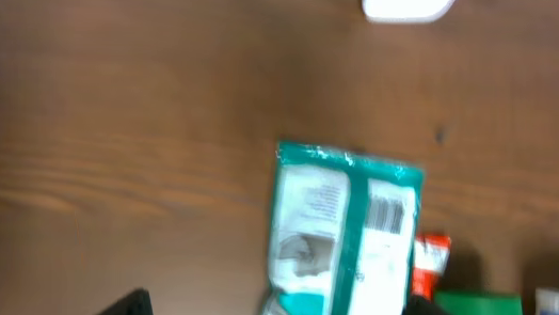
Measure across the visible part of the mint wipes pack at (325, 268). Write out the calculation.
Actual span: about 12.9 cm
Endpoints: (269, 261), (409, 280)
Apparent span = sqrt((409 - 269)^2 + (280 - 261)^2) = 141 px
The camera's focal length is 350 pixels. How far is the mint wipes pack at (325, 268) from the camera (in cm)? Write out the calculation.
Depth = focal length * actual span / apparent span = 350 * 12.9 / 141 = 32.0 cm
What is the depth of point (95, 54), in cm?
32.2
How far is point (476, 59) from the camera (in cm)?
36.9
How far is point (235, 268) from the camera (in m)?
0.308
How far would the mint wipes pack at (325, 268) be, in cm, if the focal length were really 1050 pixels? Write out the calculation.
Depth = focal length * actual span / apparent span = 1050 * 12.9 / 141 = 96.1 cm
